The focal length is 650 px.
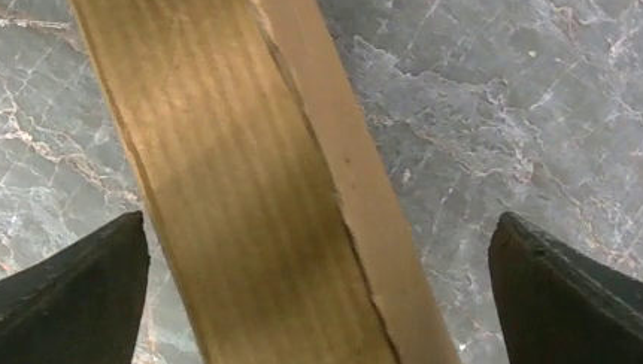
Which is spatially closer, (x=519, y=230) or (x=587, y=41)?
(x=519, y=230)

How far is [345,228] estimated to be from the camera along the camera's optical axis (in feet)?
0.467

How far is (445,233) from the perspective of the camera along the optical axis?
0.272 m

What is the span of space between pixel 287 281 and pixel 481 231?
149 mm

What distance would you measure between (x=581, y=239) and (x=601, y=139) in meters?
0.045

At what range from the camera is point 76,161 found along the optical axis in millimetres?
237

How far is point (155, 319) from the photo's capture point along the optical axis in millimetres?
253

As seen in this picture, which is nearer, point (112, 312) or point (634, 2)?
point (112, 312)

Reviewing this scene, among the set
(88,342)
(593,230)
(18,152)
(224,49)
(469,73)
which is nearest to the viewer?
(88,342)

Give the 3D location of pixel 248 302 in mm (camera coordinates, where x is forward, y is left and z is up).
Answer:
(150, 17, -28)

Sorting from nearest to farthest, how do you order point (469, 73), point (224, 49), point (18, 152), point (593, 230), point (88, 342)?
point (88, 342) → point (224, 49) → point (18, 152) → point (469, 73) → point (593, 230)

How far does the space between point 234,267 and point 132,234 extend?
0.085 ft

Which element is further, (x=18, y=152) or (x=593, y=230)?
(x=593, y=230)

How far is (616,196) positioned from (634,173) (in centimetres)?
1.3

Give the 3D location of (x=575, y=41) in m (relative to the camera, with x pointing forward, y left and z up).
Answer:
(0.270, -0.108, 0.060)

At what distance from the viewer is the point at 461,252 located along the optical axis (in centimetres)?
27.5

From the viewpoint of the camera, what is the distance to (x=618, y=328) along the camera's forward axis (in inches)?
3.34

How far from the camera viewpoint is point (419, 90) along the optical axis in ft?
0.851

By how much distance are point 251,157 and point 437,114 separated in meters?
0.135

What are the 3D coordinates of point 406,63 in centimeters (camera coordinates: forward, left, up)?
(25.6, -3.4, 4.8)

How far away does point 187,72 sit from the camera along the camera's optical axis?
0.146 m

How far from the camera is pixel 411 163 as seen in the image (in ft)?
0.865

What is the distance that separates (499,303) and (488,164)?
135 millimetres
